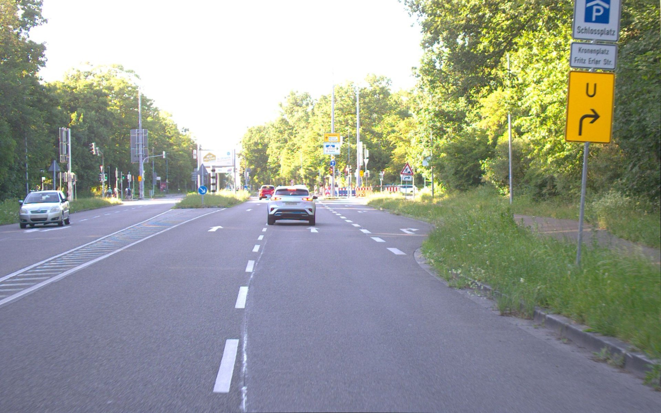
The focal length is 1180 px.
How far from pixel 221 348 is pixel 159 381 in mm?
1823

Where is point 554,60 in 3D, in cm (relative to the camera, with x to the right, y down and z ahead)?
(865, -539, 4508)

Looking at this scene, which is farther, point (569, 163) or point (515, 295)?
point (569, 163)

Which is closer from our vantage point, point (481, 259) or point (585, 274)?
point (585, 274)

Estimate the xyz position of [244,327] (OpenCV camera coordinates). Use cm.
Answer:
(-89, 131, 1243)

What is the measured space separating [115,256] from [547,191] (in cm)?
3333

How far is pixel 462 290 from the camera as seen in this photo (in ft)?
57.1

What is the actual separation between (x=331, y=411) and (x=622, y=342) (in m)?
3.93

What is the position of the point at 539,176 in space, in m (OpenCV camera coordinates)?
(9.96, -1.21, 55.52)

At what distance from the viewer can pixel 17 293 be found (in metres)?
15.9

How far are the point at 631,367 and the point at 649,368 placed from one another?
379 mm

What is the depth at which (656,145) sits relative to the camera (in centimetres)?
3138

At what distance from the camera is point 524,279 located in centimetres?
1532

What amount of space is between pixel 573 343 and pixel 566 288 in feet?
6.14

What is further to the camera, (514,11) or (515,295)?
(514,11)

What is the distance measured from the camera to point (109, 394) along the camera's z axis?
27.8 feet

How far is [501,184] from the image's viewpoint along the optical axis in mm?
69573

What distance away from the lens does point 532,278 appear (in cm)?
1446

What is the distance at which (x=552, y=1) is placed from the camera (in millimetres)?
31916

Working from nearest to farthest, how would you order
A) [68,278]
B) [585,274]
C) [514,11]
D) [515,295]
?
[585,274], [515,295], [68,278], [514,11]

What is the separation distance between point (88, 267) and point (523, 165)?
142 feet

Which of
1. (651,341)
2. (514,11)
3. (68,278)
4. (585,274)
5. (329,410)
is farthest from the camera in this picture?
(514,11)

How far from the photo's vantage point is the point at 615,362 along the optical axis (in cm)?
1047
